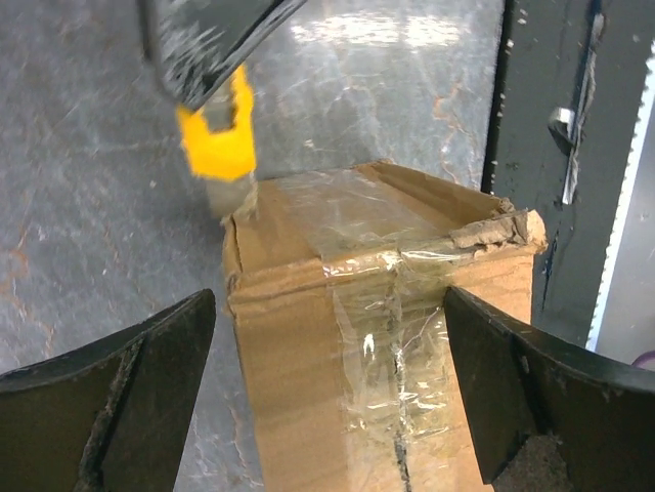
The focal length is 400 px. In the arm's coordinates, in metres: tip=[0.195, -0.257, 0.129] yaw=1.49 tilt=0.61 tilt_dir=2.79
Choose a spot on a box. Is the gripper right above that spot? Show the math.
Box: pixel (344, 263)
Where the gripper would land: (328, 298)
Offset right in the image: about 0.003 m
Offset up in the image: about 0.017 m
Image right, in the arm's axes = (cos(yaw), sin(yaw)) = (cos(1.49), sin(1.49)) = (0.081, 0.997)
Image up, in the arm's axes = (-sin(yaw), cos(yaw)) = (-0.997, 0.081)
Move = offset right * image right + offset up * image up = 0.003 * (0.081, 0.997) + 0.017 * (-0.997, 0.081) = (-0.017, 0.004) m
Goal = tip + move = (0.195, -0.257) + (-0.017, 0.004) = (0.178, -0.253) m
Distance to move = sqrt((-0.017)^2 + 0.004^2) = 0.017 m
Lined up (within 0.02 m)? 0.017 < 0.02, so yes
